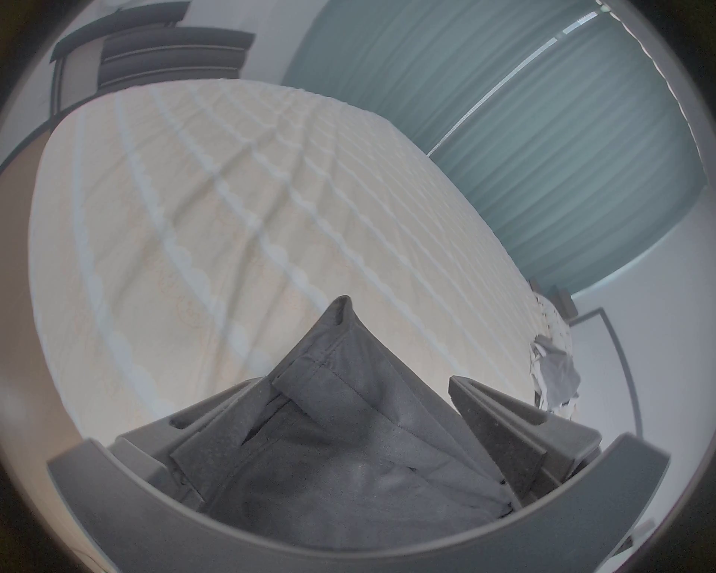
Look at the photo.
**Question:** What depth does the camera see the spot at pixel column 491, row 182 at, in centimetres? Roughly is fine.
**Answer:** 112

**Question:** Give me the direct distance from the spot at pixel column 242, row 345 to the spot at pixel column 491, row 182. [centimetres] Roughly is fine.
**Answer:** 165

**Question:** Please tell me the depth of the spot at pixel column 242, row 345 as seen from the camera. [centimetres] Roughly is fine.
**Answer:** 12

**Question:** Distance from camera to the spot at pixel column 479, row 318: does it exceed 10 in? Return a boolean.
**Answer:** true

